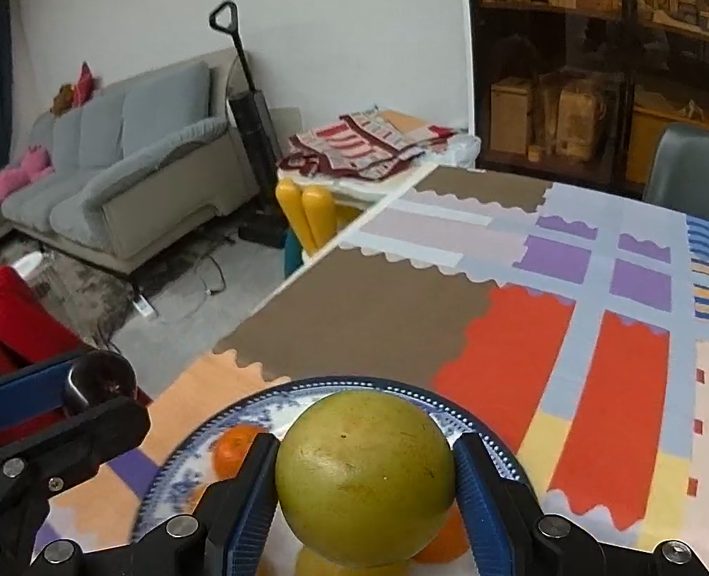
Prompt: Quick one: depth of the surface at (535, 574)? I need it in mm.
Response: 60 millimeters.

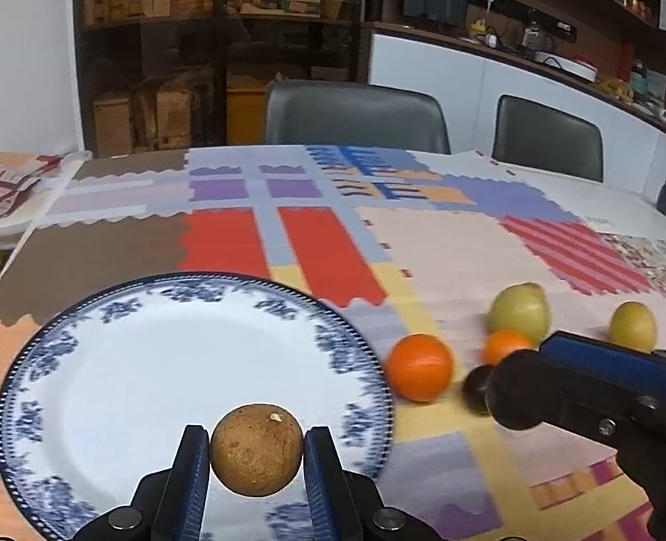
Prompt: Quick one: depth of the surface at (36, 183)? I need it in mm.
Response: 1054 millimeters.

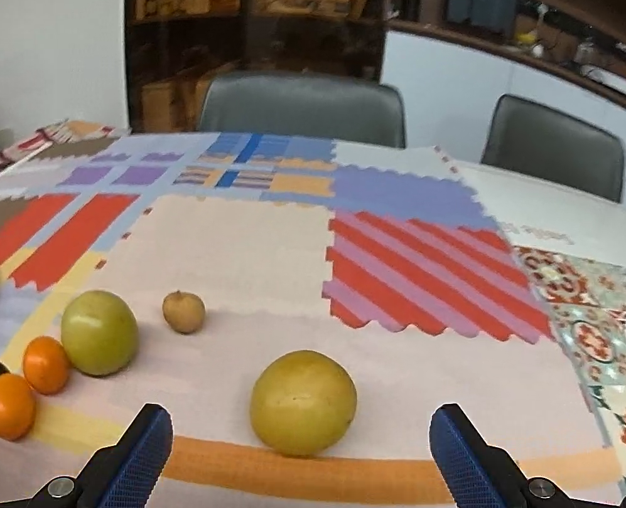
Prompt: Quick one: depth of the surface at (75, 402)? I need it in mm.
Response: 177 millimeters.

